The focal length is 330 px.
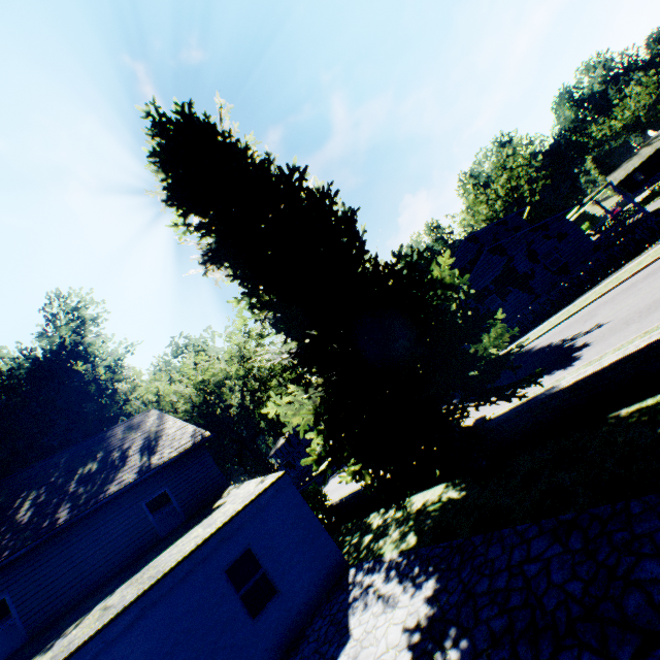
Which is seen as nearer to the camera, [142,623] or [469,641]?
[469,641]

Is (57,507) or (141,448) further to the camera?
(141,448)

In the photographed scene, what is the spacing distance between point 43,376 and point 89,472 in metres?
15.9

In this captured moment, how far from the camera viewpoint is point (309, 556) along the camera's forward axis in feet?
33.1

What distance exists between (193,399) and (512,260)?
26.4 metres

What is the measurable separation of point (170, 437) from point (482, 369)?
47.4 feet

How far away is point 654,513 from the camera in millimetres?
4352

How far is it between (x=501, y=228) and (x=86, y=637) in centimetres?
4039

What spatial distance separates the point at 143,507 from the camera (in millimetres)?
12953

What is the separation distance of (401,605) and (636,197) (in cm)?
8450

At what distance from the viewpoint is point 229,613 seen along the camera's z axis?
8453mm

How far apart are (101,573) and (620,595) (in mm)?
14525

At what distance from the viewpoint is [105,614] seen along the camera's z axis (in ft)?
25.8

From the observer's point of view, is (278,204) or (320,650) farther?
(278,204)

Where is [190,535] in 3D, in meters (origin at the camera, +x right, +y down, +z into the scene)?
(-4.38, 6.44, 10.34)

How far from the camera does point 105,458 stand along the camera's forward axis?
50.2 feet

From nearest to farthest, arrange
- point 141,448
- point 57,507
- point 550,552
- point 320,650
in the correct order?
point 550,552 → point 320,650 → point 57,507 → point 141,448

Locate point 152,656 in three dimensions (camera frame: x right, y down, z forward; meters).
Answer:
(-4.00, 7.34, 7.42)

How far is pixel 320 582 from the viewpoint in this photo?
386 inches

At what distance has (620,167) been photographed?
64.8 metres

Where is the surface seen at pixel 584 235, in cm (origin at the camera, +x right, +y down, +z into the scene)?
(1855, -688, 2408)

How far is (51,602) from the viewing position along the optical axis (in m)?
10.5

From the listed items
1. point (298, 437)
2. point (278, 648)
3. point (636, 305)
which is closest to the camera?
point (278, 648)
